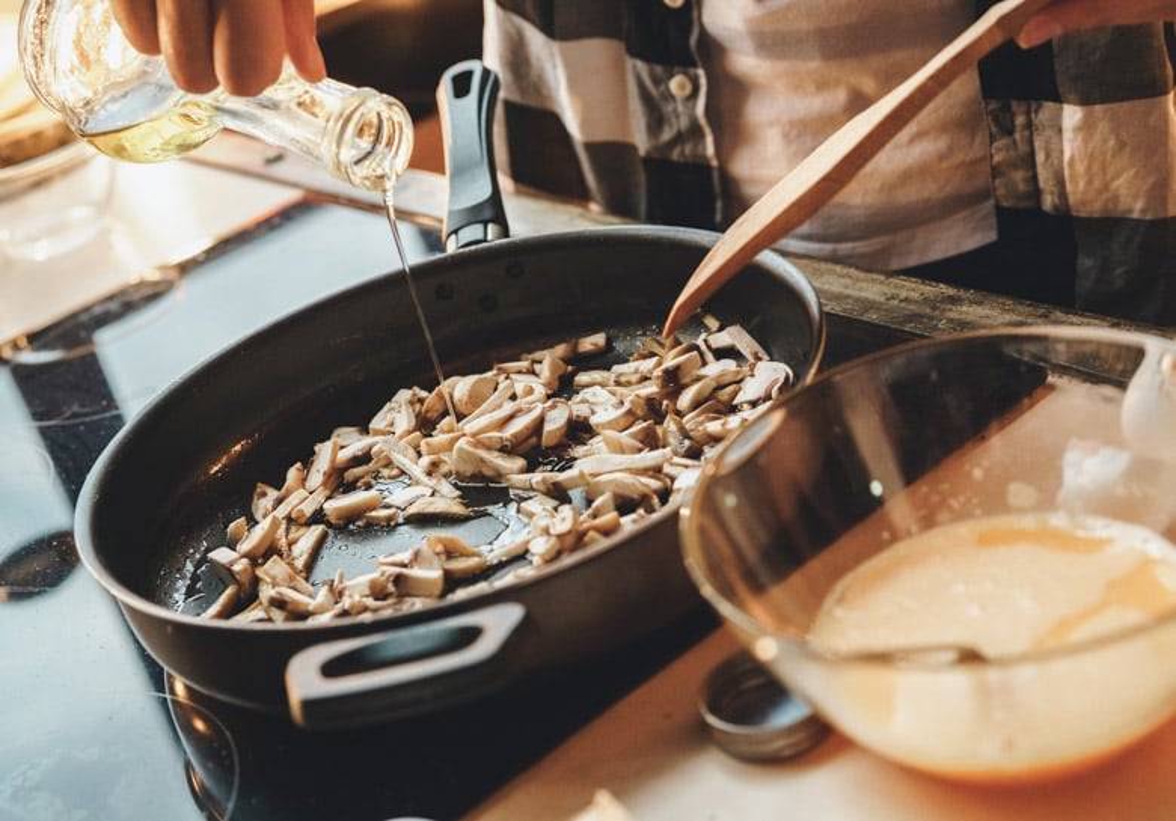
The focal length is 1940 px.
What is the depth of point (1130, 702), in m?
0.501
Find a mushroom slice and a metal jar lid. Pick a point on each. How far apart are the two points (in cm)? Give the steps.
Mushroom slice: at (624, 461), depth ≈ 68.7 cm
Metal jar lid: at (757, 713), depth ≈ 56.7 cm
Offset across the image ≈ 7.9 cm
Depth offset = 68.7 − 56.7 = 12.0 cm
Total distance = √(offset across the image² + depth offset²) = √(7.9² + 12.0²) = 14.4 cm
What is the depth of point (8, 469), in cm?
81.9
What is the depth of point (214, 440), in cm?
76.6
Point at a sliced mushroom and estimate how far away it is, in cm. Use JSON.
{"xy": [484, 461], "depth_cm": 71.1}
